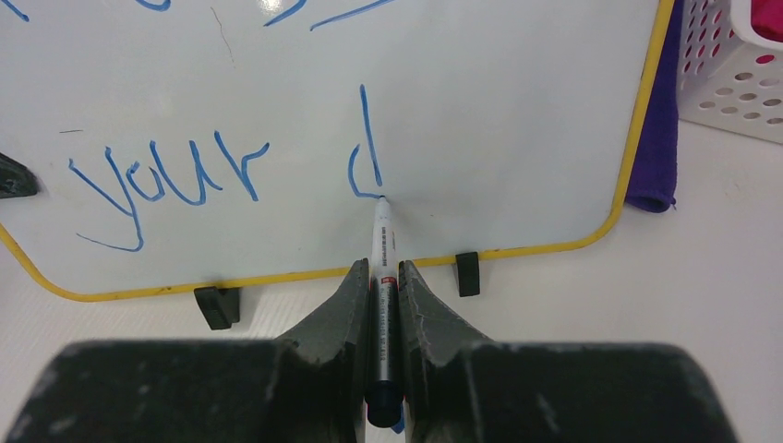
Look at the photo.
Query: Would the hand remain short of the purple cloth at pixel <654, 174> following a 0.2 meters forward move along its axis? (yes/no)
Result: No
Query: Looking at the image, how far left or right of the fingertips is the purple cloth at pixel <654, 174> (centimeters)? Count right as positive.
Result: +18.2
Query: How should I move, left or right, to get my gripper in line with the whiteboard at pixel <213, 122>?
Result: left
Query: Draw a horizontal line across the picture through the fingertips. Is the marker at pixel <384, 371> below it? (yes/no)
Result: Yes
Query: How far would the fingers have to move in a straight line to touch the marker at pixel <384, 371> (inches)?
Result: 2.4
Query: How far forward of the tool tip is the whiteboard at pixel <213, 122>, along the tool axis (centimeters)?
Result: 8.4
